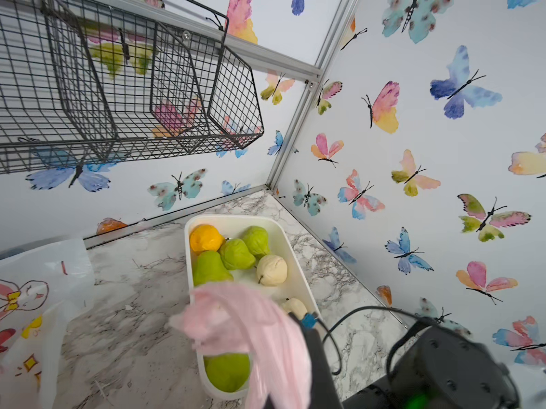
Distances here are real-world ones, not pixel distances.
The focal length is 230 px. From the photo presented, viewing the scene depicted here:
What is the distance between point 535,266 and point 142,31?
0.88 m

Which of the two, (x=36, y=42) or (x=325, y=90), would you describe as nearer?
(x=36, y=42)

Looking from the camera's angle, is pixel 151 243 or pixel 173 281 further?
pixel 151 243

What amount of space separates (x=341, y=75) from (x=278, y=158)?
32.4cm

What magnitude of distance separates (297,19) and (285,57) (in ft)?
0.27

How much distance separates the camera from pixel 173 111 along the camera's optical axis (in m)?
0.46

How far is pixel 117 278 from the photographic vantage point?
0.46 meters

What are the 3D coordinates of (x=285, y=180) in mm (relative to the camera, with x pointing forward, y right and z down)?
(889, 55, -87)

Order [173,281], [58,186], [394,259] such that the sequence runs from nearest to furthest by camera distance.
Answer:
[58,186], [173,281], [394,259]

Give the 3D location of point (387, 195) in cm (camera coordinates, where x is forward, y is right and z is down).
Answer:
(65.5, 34.4, -2.6)

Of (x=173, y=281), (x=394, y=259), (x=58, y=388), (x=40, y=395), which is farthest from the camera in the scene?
(x=394, y=259)

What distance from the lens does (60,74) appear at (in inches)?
12.55

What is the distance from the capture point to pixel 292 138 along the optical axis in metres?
0.80

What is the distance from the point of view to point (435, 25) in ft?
1.62

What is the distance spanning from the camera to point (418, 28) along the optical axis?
1.695 feet

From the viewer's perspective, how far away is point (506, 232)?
494mm

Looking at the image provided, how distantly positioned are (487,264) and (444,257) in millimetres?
92

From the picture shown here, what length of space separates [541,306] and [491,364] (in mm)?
583

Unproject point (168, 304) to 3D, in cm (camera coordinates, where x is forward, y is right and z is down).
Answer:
(46.3, -19.8, 18.0)

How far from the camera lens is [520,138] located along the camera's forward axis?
44.3cm

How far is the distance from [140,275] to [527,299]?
2.908ft

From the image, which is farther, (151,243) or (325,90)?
(325,90)

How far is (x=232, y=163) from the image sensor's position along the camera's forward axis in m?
0.70
